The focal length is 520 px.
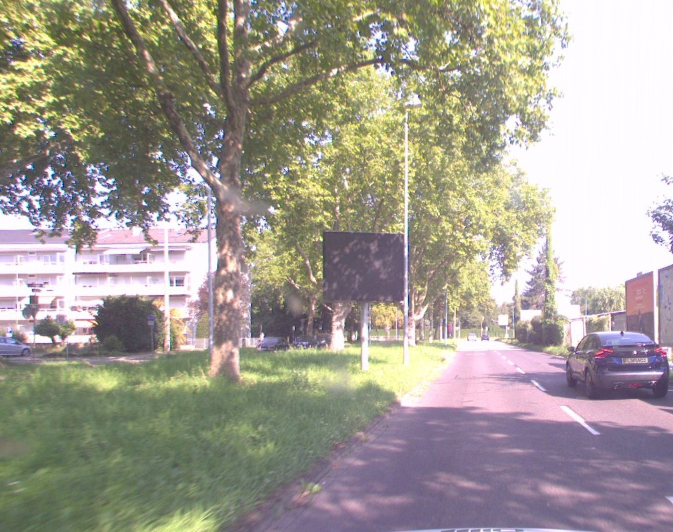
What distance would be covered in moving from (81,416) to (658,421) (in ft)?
26.3

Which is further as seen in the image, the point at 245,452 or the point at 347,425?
the point at 347,425

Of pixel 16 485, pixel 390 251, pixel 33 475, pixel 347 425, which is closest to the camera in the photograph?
pixel 16 485

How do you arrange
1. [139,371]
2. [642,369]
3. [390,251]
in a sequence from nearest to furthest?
[642,369]
[139,371]
[390,251]

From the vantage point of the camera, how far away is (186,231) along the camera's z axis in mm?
26890

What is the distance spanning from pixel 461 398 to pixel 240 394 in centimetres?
512

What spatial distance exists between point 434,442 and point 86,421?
13.6 feet

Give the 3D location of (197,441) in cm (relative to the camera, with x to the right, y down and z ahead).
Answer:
(-136, 181, 577)

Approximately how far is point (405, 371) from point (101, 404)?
8.88m

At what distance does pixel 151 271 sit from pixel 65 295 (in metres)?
11.0

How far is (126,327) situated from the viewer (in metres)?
44.0

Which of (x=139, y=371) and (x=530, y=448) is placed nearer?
(x=530, y=448)

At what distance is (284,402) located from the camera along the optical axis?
27.0 feet

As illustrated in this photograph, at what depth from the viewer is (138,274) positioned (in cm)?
7152

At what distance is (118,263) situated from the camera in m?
70.7

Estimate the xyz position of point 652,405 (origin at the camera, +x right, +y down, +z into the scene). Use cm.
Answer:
(594, 255, 857)

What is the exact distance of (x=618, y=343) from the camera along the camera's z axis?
967cm

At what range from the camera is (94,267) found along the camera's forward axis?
71.5 meters

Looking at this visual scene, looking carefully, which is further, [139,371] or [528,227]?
[528,227]

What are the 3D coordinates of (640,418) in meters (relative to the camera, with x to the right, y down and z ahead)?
(4.95, 2.44, 7.45)

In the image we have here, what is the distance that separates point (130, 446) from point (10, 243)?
79.3 metres

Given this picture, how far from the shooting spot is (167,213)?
54.6ft

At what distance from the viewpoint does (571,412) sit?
8466 millimetres
